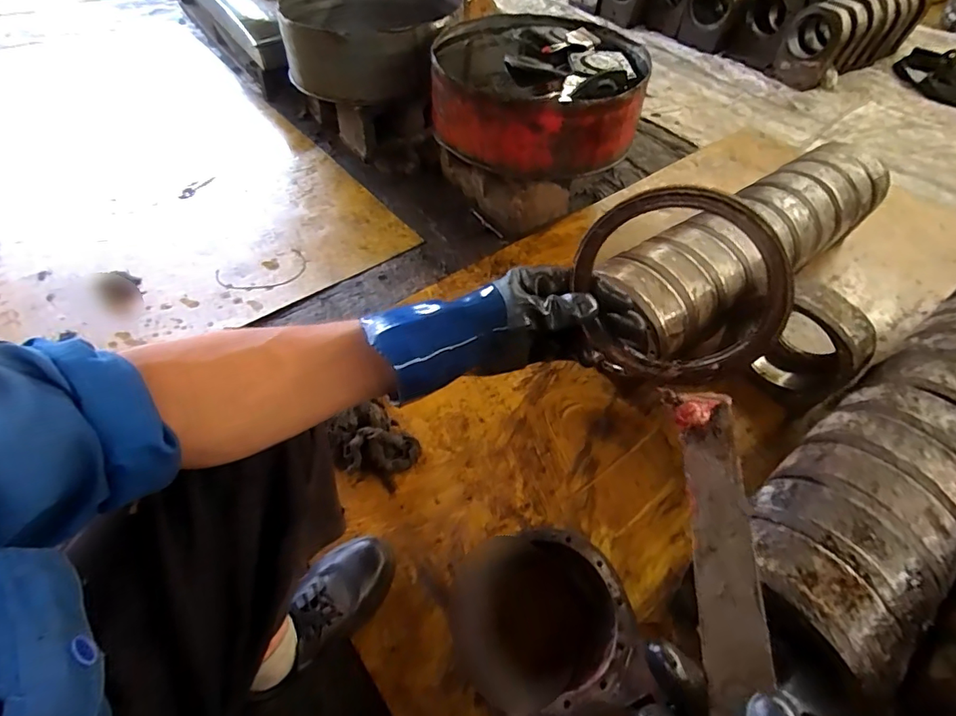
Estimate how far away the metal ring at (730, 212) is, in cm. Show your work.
Endpoints: (569, 285), (795, 285)
Actual span: about 17.6 cm
Apparent span = 795 - 569 = 226 px
Focal length: about 500 px
Depth = focal length * actual span / apparent span = 500 * 17.6 / 226 = 38.9 cm
